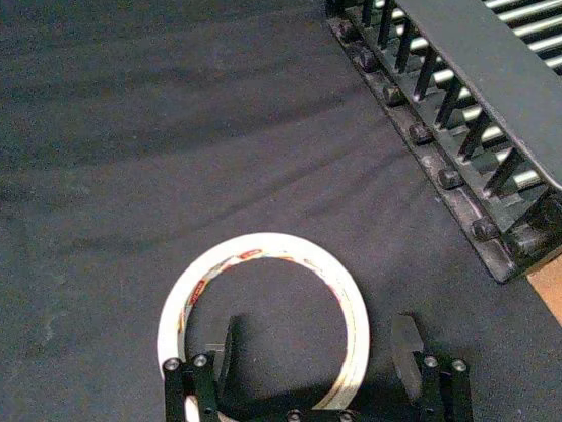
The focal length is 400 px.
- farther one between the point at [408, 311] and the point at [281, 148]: The point at [281, 148].
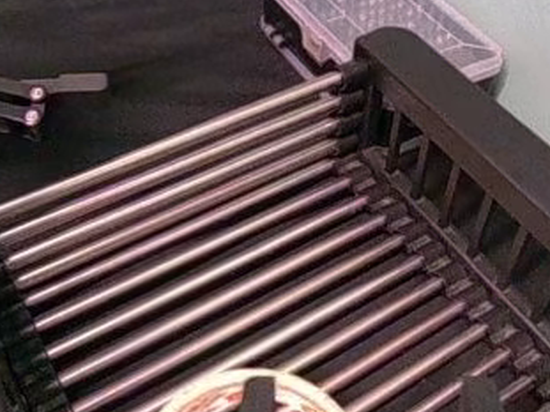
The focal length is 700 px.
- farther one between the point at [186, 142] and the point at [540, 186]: The point at [186, 142].
